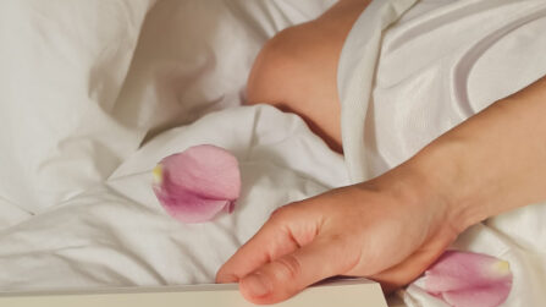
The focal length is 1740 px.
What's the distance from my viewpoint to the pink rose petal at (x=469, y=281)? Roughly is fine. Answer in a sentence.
It's roughly 93 cm from the lens.

